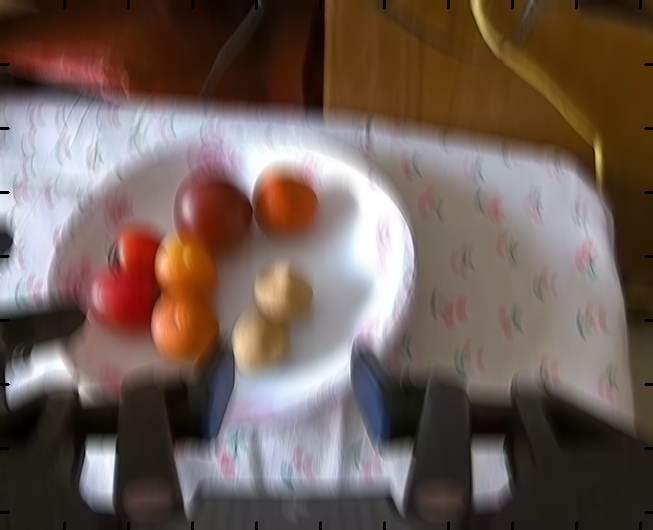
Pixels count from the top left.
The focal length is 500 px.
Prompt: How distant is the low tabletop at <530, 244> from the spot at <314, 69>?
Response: Approximately 10.3 inches.

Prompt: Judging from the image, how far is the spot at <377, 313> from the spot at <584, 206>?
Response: Approximately 6.3 inches.

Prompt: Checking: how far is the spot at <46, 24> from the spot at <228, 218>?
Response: It's about 11.6 inches.

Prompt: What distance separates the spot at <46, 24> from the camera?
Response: Approximately 13.8 inches.

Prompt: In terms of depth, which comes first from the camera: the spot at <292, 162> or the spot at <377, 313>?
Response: The spot at <377, 313> is closest.

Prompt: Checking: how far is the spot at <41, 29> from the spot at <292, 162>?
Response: My estimate is 11.1 inches.

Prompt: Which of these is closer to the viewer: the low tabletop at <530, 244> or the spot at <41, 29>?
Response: Should be the low tabletop at <530, 244>.

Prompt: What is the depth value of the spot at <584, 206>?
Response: 11.0 inches or so.

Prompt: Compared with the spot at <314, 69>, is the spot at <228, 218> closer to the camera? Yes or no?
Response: yes

